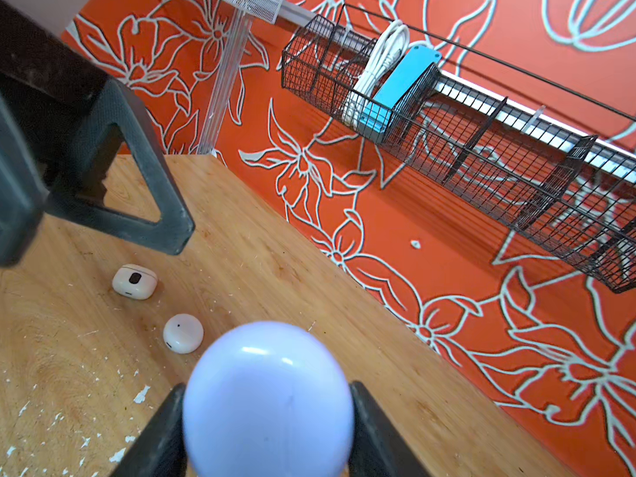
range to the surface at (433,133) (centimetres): 57.0
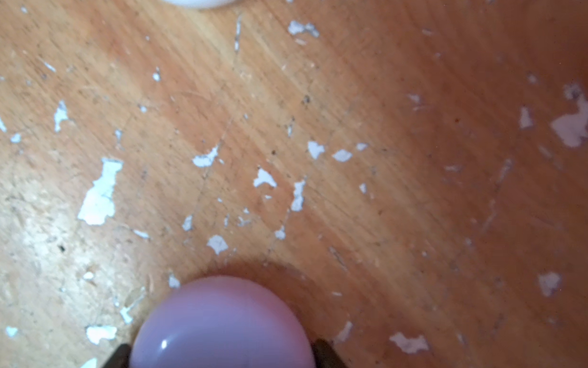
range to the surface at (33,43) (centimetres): 7.8
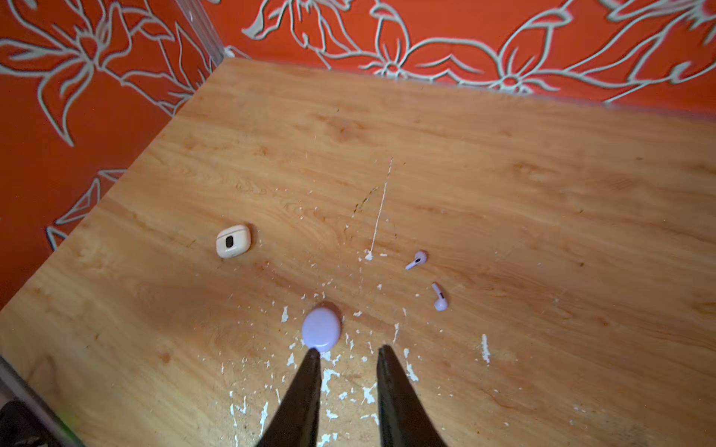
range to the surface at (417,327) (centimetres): 31.4
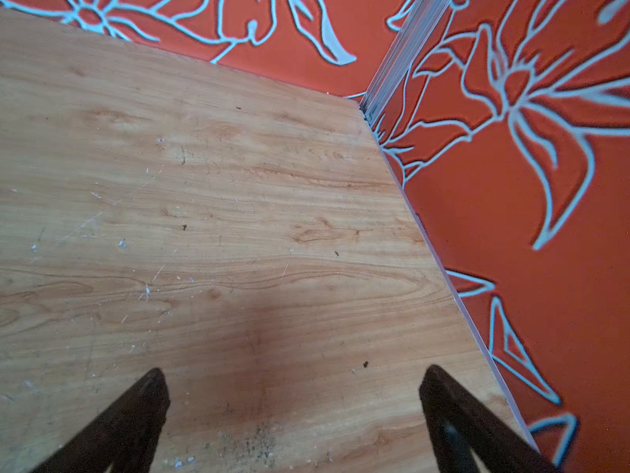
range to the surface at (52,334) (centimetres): 15.2
